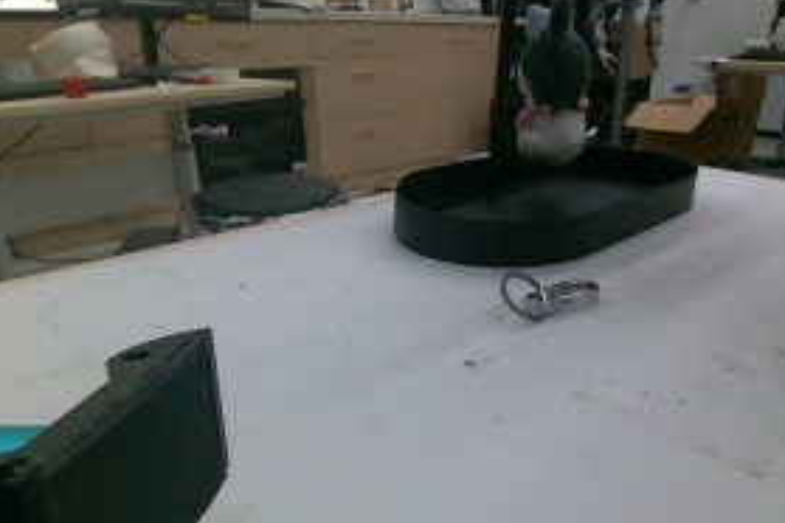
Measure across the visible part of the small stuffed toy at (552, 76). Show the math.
True span ≈ 5.4 cm
Opposite edges: (519, 75), (589, 78)
Span in pixels = √((589 - 519)² + (78 - 75)²) = 70 px
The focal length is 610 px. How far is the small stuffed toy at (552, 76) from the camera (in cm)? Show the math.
Depth = focal length × true span / span in pixels = 610 × 5.4 / 70 = 47.1 cm
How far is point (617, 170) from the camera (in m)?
0.59
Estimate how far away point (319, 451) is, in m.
0.22
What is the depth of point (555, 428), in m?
0.23
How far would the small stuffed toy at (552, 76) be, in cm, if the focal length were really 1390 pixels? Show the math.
Depth = focal length × true span / span in pixels = 1390 × 5.4 / 70 = 107.2 cm
